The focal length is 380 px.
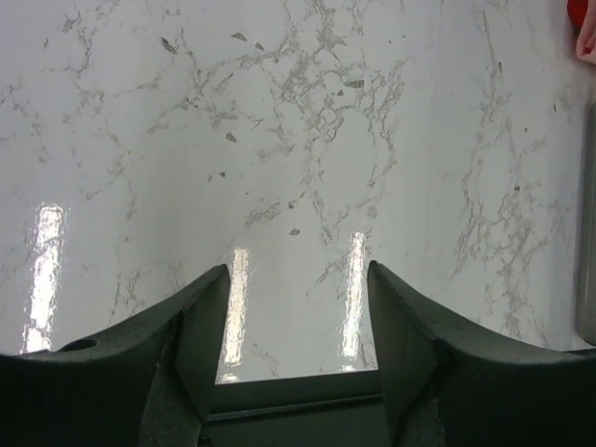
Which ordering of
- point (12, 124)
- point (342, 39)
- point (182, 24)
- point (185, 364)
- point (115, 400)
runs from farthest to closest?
point (342, 39) > point (182, 24) > point (12, 124) > point (185, 364) > point (115, 400)

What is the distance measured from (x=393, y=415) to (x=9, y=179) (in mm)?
291

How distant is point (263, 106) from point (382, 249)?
0.19 meters

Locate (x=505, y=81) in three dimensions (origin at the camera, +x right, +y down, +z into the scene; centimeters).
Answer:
(27.8, -19.0, 49.8)

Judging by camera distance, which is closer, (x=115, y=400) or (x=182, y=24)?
(x=115, y=400)

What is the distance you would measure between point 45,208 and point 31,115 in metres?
0.07

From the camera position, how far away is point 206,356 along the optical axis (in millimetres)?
114

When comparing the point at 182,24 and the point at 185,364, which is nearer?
the point at 185,364

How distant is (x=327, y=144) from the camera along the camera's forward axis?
37.7cm

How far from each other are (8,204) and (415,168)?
1.239ft

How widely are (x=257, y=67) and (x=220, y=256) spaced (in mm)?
174

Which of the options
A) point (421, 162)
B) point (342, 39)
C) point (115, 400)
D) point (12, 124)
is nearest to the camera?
point (115, 400)

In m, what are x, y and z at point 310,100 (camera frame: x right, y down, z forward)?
(0.012, -0.120, 0.368)

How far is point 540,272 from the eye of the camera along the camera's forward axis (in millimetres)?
531

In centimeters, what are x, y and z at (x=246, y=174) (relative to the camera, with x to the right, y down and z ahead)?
(-4.7, -4.4, 34.0)

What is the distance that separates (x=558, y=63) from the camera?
0.55 m

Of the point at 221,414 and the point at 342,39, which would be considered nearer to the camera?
the point at 221,414

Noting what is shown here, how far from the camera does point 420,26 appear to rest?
431mm

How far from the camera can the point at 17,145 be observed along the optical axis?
0.27 metres

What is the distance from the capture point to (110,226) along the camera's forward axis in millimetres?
292

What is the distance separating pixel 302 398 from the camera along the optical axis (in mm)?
366

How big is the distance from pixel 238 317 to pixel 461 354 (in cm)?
29.1

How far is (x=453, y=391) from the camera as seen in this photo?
0.211 ft
